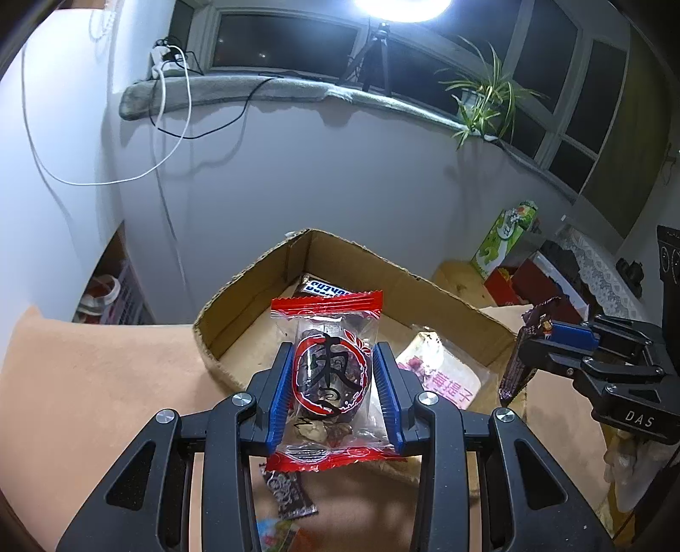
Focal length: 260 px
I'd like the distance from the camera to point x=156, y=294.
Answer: 673 millimeters
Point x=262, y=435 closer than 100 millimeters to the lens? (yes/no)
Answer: yes
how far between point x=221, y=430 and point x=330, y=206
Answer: 590 millimeters
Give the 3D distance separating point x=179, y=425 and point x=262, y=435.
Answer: 27 millimeters
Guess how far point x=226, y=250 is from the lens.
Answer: 630 millimeters
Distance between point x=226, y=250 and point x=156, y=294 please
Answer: 301 millimeters
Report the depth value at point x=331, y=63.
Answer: 908 millimeters
